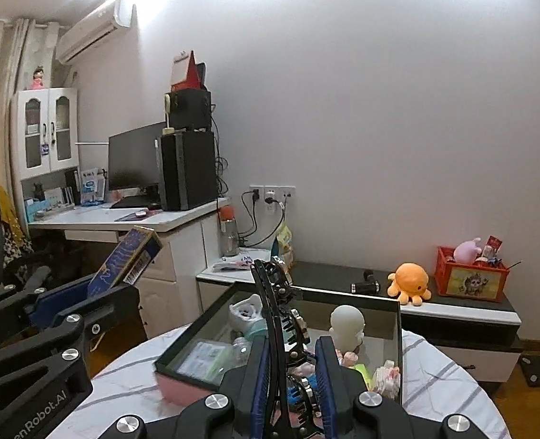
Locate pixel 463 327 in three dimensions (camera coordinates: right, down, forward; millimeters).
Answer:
(765, 394, 917)

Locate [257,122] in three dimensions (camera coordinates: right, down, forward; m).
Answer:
(-0.067, -0.490, 1.433)

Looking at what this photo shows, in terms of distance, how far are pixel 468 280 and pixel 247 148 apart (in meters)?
1.216

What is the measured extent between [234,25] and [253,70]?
1.067ft

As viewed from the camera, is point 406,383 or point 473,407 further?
point 406,383

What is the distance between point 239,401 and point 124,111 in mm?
2101

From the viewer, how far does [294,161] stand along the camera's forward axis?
1410mm

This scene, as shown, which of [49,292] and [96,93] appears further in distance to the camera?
[96,93]

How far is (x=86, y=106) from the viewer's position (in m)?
1.881

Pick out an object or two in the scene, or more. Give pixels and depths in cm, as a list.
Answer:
- white figurine [346,324]: 35.9 cm
- striped round tabletop [440,389]: 27.5 cm
- black hair clip [280,321]: 11.1 cm
- pink tray [182,381]: 27.4 cm

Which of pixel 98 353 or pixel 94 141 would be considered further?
pixel 94 141

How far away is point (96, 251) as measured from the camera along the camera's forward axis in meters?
2.167

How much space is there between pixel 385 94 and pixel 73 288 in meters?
1.366

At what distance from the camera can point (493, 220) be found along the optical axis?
1.104 meters

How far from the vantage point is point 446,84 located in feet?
3.501

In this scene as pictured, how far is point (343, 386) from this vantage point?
0.073 meters

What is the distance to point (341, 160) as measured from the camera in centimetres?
132.7

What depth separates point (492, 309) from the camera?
0.920 metres
